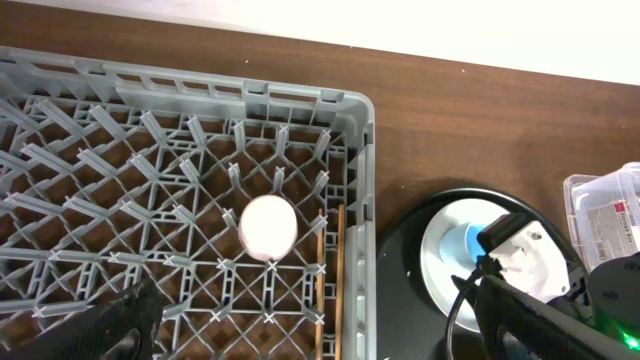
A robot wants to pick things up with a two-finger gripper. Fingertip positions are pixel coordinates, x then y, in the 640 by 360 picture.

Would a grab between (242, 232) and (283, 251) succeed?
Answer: No

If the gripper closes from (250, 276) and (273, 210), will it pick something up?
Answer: No

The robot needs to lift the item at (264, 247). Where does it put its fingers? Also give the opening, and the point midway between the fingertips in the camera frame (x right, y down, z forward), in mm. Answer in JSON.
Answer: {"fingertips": [[254, 195], [289, 265]], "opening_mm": 89, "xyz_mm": [-55, 55, 366]}

